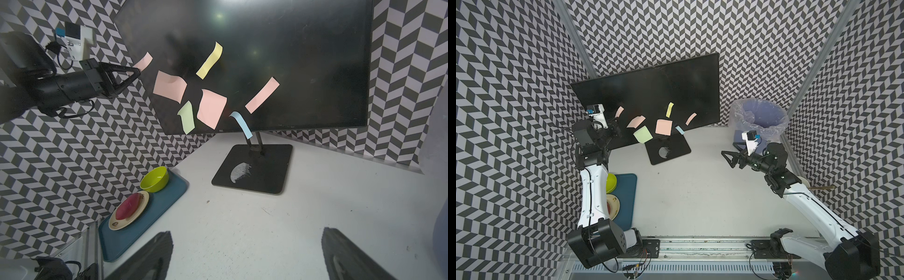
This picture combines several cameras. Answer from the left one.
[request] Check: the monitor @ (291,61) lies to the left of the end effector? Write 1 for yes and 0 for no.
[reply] 0
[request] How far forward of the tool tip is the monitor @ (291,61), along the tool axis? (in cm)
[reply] 21.8
